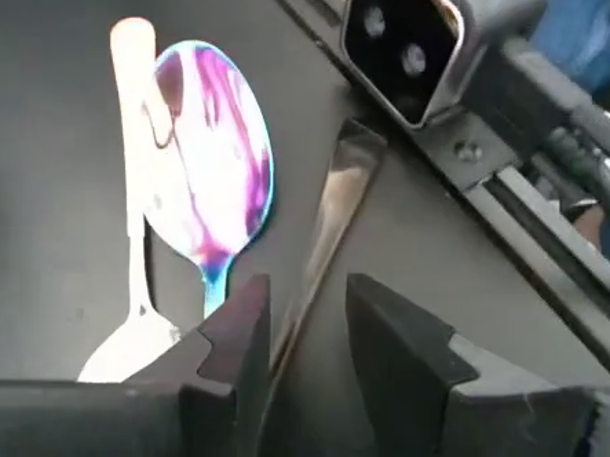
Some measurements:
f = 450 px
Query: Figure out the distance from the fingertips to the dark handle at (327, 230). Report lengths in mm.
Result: The gap from the gripper tips to the dark handle at (327, 230) is around 33 mm.
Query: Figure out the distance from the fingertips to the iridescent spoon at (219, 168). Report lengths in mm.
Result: The gap from the gripper tips to the iridescent spoon at (219, 168) is around 49 mm.
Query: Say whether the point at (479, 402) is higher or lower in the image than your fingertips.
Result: In the image, the point at (479, 402) appears lower than the fingertips.
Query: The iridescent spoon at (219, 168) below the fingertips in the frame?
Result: No.
